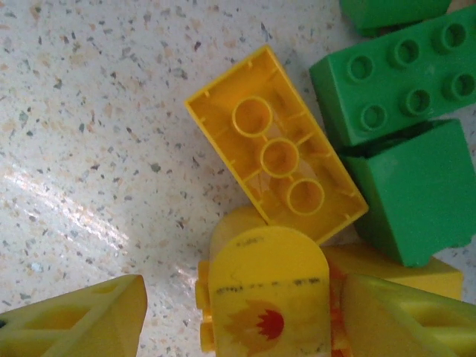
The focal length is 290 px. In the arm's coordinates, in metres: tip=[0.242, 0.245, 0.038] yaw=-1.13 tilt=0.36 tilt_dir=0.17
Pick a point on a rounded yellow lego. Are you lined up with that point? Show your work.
Rounded yellow lego: pixel (268, 297)
Going straight down, the gripper lands at: (243, 289)
Gap right in the image ≈ 0.007 m
Gap up in the image ≈ -0.001 m
Image right, in the arm's axes = (cos(yaw), sin(yaw)) = (cos(-1.13), sin(-1.13)) = (0.427, -0.904)
Image up, in the arm's axes = (-sin(yaw), cos(yaw)) = (0.904, 0.427)
Move = gap right × image right + gap up × image up = 0.007 × (0.427, -0.904) + (-0.001) × (0.904, 0.427) = (0.002, -0.007) m
Goal = tip + move = (0.242, 0.245) + (0.002, -0.007) = (0.244, 0.238) m
Distance to move = √(0.002² + (-0.007)²) = 0.007 m
Lined up (within 0.02 m)? 0.007 < 0.02, so yes
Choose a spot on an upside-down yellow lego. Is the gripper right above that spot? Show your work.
Upside-down yellow lego: pixel (279, 157)
Going straight down, the gripper lands at: (243, 289)
Gap right in the image ≈ 0.013 m
Gap up in the image ≈ 0.042 m
Image right, in the arm's axes = (cos(yaw), sin(yaw)) = (cos(-1.13), sin(-1.13)) = (0.427, -0.904)
Image up, in the arm's axes = (-sin(yaw), cos(yaw)) = (0.904, 0.427)
Move = gap right × image right + gap up × image up = 0.013 × (0.427, -0.904) + 0.042 × (0.904, 0.427) = (0.044, 0.006) m
Goal = tip + move = (0.242, 0.245) + (0.044, 0.006) = (0.286, 0.251) m
Distance to move = √(0.044² + 0.006²) = 0.044 m
Lined up (within 0.02 m)? 0.044 ≥ 0.02, so no
